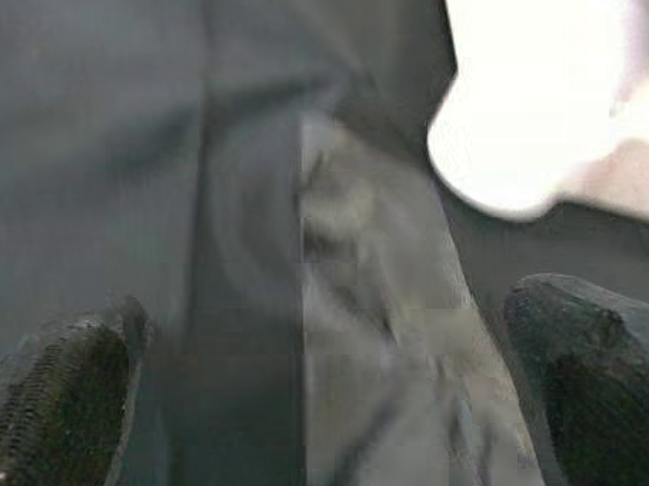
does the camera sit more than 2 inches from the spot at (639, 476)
yes
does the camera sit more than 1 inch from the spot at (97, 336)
yes
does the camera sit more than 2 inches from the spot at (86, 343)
yes
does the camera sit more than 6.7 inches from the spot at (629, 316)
no
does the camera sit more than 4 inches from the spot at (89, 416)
no
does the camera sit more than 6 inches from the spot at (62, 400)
no
